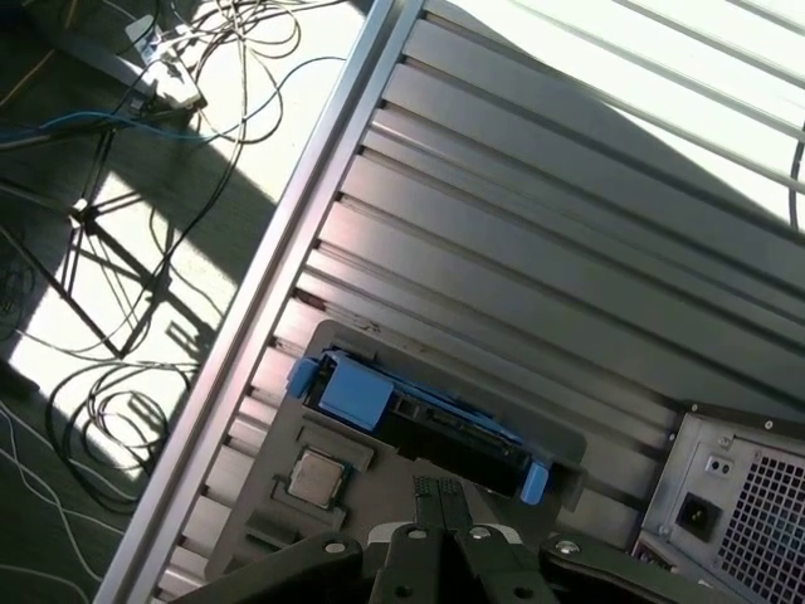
Tell me how wide the square processor chip is. In cm, please. Roughly is fine. Just the number. -> 3
Find the depth of the square processor chip. In cm, please. Roughly is fine. Just the number. -> 35
Find the distance between the disk and the camera. In cm, please. Roughly is fine. Just the number. -> 22
Camera-to-grey fixture plate range, in cm? Roughly is fine. Just the number. -> 37
which of the ribbed metal table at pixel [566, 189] and the computer case does the camera see from farther away -> ribbed metal table
